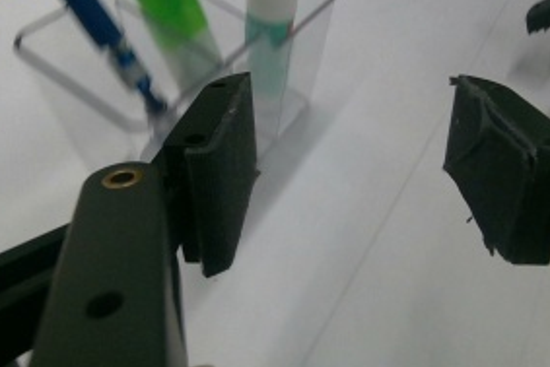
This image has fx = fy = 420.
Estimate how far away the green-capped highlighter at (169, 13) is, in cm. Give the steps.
True size: about 2.1 cm
Opposite edges: (147, 24), (197, 1)
Size in pixels = sqrt((197 - 147)^2 + (24 - 1)^2) = 55 px
Distance = focal length * true size / size in pixels = 420 * 2.1 / 55 = 16.0 cm
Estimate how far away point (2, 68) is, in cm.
25.3
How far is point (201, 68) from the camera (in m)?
0.16
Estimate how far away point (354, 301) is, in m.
0.21
